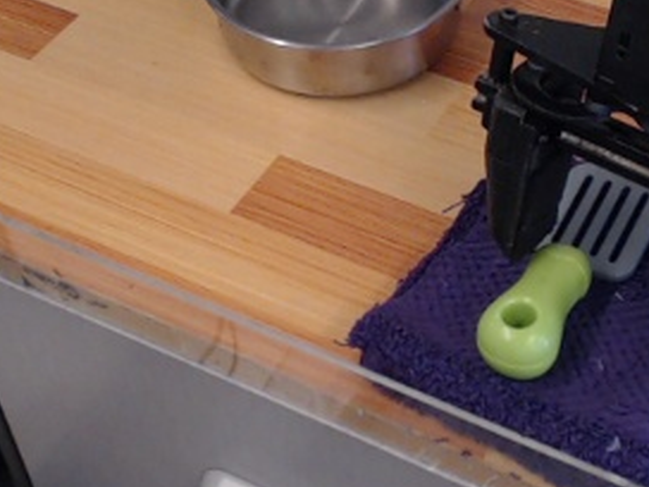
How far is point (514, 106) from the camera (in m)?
0.383
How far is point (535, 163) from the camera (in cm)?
39.1
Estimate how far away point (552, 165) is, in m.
0.405
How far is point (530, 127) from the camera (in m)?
0.382
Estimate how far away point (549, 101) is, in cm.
39.2
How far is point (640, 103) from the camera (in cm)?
36.3
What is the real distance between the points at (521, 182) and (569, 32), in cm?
4.2
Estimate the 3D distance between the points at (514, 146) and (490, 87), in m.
0.019
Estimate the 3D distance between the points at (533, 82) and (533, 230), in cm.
4.8
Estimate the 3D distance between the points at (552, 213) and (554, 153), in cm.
2.6
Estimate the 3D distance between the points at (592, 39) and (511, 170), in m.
0.041
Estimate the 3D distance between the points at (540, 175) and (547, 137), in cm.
1.7
